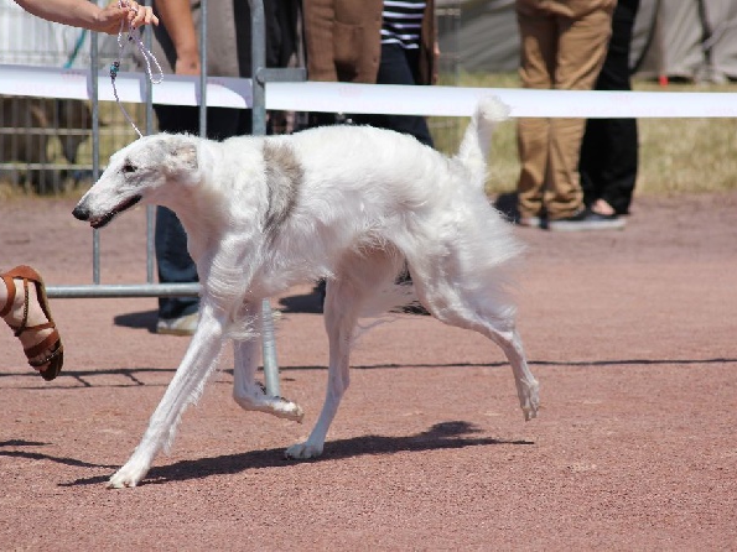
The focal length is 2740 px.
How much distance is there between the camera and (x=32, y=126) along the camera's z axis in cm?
2415

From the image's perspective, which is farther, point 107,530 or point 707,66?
point 707,66

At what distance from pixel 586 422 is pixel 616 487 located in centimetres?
187

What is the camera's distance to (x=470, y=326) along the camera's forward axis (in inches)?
396

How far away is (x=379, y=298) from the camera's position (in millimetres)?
10330

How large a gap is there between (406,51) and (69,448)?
6358mm

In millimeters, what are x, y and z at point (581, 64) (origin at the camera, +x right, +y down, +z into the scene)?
(1611, -1597, 20763)

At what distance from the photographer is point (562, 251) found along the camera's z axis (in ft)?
68.0

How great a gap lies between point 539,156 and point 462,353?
852 cm

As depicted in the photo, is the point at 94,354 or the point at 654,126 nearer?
the point at 94,354

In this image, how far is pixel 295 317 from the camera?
15937 mm

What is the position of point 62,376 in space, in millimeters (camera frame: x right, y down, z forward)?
(-1408, 465, 12620)

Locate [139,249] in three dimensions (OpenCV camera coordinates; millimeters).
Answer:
(-1719, -200, 20572)

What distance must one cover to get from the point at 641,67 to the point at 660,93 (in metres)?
21.1

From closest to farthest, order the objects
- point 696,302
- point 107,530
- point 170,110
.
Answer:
point 107,530 < point 170,110 < point 696,302

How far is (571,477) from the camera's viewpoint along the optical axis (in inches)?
360

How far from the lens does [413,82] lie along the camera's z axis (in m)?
15.8

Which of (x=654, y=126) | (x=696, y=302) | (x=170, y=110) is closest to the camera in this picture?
(x=170, y=110)

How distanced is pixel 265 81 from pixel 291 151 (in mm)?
2385

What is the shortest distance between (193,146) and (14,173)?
15805mm

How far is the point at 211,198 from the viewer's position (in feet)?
29.1

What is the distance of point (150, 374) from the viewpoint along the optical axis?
41.7 feet

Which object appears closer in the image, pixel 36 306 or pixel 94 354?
pixel 36 306
